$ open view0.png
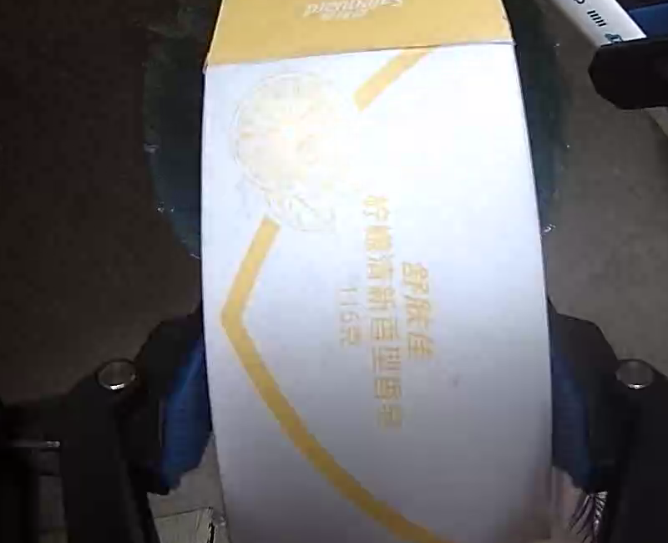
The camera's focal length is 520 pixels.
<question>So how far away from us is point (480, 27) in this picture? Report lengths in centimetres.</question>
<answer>Approx. 8.3 cm.</answer>
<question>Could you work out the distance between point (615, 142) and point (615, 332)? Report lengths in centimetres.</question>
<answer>Approx. 27.3 cm.</answer>
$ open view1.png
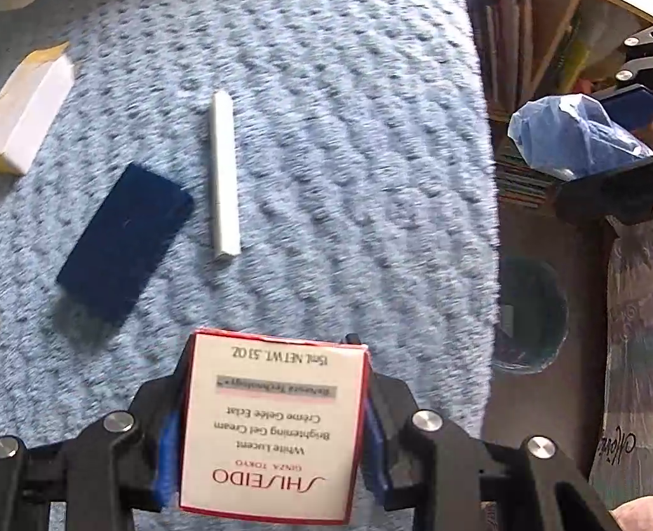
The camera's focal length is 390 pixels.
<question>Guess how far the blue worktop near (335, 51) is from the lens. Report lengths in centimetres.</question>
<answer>Approx. 26.5 cm.</answer>
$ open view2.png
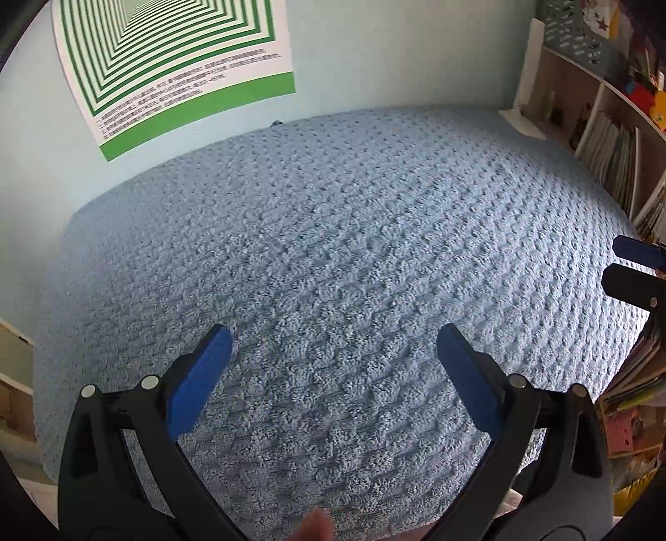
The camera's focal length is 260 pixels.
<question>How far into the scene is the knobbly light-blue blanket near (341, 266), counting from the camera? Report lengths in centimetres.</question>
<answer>Approx. 28.9 cm.</answer>
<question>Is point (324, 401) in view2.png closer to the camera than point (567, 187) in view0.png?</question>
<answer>Yes.</answer>
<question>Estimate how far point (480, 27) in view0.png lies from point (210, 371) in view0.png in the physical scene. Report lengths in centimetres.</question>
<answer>Approx. 7.8 cm.</answer>
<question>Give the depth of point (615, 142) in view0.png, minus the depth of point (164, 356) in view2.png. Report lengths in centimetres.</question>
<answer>31.9 cm.</answer>
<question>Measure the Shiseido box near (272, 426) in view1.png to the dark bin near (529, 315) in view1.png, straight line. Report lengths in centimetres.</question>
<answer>Approx. 90.0 cm.</answer>
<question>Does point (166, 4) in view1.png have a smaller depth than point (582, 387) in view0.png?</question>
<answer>No.</answer>
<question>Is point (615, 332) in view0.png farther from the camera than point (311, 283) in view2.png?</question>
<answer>Yes.</answer>
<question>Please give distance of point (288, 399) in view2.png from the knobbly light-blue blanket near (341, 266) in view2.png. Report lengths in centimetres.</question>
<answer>Approx. 15.3 cm.</answer>
